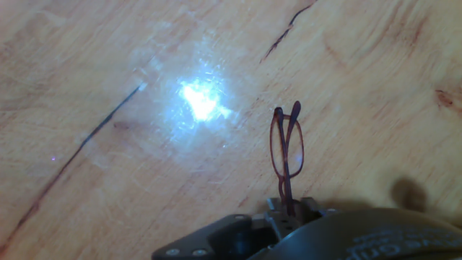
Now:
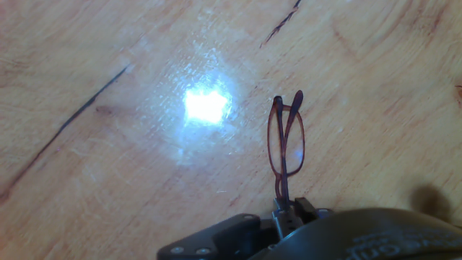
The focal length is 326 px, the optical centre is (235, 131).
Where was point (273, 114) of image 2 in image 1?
[275, 123]
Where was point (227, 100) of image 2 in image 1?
[232, 112]
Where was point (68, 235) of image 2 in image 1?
[95, 240]
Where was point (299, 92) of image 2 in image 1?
[297, 102]
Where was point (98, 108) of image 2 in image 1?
[116, 124]
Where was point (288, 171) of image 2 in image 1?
[290, 173]
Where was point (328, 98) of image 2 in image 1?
[322, 106]
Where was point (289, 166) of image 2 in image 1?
[290, 169]
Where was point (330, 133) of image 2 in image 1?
[325, 138]
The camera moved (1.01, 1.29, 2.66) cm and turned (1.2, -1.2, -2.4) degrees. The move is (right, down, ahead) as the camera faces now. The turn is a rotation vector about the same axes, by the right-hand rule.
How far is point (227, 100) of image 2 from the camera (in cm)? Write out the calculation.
In image 1: (232, 112)
Lens distortion: small
Corrected for the turn = (232, 112) rotated by (-1.2, 1.2, 2.4) degrees = (239, 119)
Disparity in y = 119 - 100 = 19 px
Pixels from centre = 119 - 131 = -12 px
Depth = (focal length * move down - pixels from centre * move ahead) / disparity = (326 * 1.29 - (-12) * 2.66) / 19 = (420.54 - (-31.92)) / 19 = 452.46 / 19 = 23.8 cm
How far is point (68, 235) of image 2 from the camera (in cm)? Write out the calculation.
In image 1: (95, 240)
Lens distortion: small
Corrected for the turn = (95, 240) rotated by (-1.2, 1.2, 2.4) degrees = (98, 241)
Disparity in x = 98 - 68 = 30 px
Pixels from centre = 98 - 235 = -137 px
Depth = (focal length * move right - pixels from centre * move ahead) / disparity = (326 * 1.01 - (-137) * 2.66) / 30 = (329.26 - (-364.42)) / 30 = 693.68 / 30 = 23.1 cm
